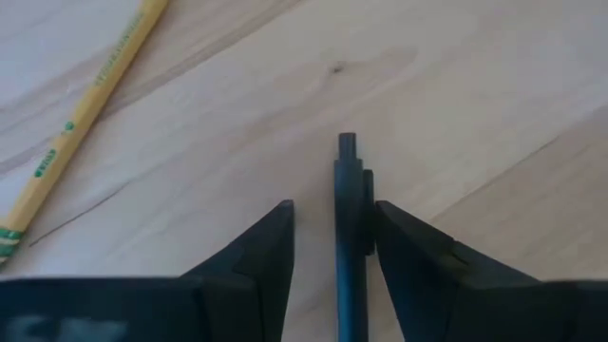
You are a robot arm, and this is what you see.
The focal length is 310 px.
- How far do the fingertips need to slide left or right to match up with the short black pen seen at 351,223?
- 0.5 cm right.
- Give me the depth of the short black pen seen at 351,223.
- 10.0 cm.
